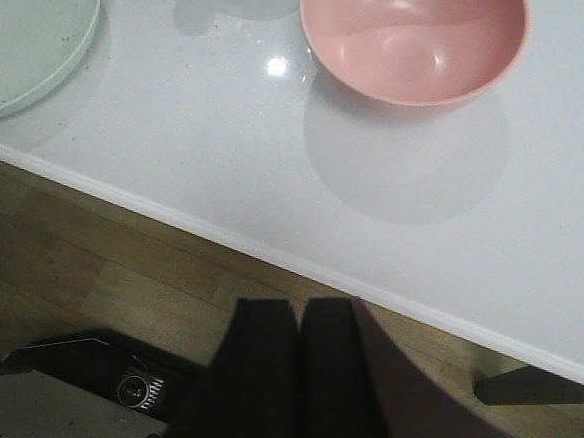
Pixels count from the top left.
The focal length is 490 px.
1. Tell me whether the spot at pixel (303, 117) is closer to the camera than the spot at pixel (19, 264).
yes
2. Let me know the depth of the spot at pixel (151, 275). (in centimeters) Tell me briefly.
That's 111.7 cm.
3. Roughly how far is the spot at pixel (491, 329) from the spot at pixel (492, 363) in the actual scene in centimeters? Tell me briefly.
They're about 83.1 cm apart.
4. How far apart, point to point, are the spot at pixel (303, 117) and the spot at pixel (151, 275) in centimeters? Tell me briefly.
I'd say 86.7 cm.
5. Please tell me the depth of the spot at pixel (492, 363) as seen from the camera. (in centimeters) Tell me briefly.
The spot at pixel (492, 363) sits about 103.6 cm away.
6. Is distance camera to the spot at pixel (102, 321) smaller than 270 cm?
yes
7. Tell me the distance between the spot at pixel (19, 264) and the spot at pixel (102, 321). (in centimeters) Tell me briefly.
roughly 24.7 cm
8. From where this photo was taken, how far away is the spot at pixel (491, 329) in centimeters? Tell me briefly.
Around 29.5 cm.
